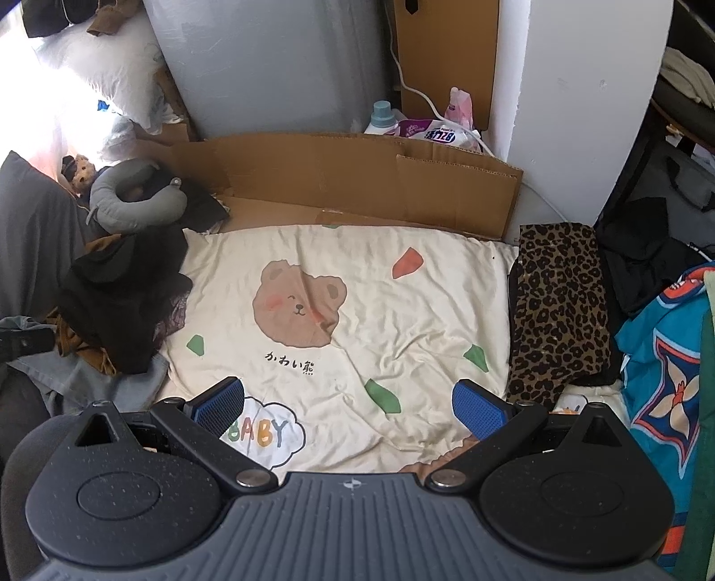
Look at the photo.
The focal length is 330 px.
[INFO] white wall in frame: Yes.
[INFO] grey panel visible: Yes.
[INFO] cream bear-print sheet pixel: [402, 313]
